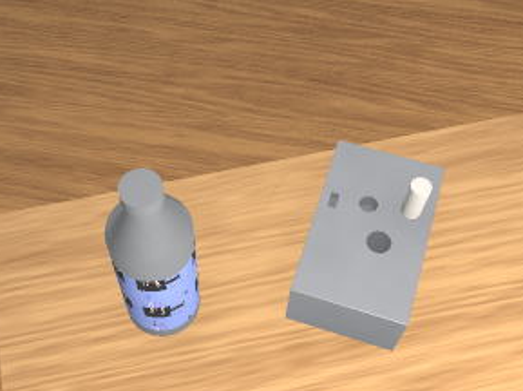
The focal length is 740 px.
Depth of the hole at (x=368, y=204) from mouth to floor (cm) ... 1.5
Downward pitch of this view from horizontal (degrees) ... 60
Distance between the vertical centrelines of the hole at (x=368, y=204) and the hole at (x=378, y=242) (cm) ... 3.6
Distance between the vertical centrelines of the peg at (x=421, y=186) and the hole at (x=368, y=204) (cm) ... 3.5
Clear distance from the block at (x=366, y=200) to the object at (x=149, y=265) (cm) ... 7.6
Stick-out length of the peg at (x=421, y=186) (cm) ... 3.9
